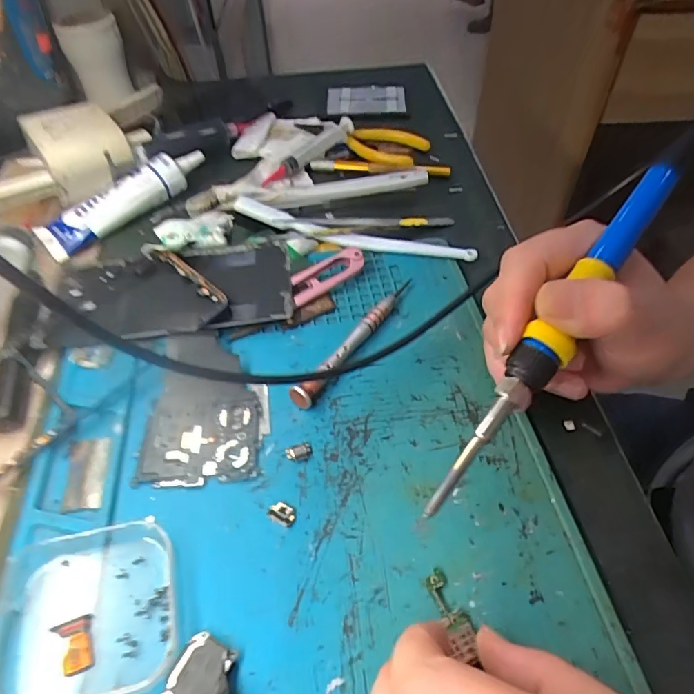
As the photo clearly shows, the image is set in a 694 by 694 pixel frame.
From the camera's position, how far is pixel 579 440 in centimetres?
25.3

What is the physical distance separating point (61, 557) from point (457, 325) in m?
0.231

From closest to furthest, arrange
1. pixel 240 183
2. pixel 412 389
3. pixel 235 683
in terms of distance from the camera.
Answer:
pixel 235 683
pixel 412 389
pixel 240 183

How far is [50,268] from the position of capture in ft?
1.146

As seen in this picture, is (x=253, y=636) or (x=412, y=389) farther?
(x=412, y=389)

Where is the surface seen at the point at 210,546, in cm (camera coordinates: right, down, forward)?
(-6.1, 8.9, 22.4)

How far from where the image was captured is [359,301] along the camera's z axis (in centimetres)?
32.1

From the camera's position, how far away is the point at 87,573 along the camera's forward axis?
0.210 metres

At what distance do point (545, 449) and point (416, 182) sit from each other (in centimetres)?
22.2

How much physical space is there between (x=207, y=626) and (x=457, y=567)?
10.5 cm

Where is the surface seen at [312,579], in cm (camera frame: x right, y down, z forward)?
(-1.5, 9.9, 21.3)

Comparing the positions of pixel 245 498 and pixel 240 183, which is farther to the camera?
pixel 240 183

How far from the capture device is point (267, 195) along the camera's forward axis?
0.391 m

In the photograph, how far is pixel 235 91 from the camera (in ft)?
1.826

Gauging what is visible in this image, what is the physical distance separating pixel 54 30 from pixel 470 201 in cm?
40.9

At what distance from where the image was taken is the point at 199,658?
7.49 inches

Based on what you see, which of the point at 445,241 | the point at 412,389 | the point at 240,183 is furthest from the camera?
the point at 240,183

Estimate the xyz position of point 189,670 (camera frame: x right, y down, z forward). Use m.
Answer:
(-0.059, 0.122, 0.188)

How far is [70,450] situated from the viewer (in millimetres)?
255

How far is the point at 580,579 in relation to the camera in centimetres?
20.8

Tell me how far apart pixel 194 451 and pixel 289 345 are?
0.083 meters

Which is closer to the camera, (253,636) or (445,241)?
(253,636)

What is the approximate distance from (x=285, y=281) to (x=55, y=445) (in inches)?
6.19
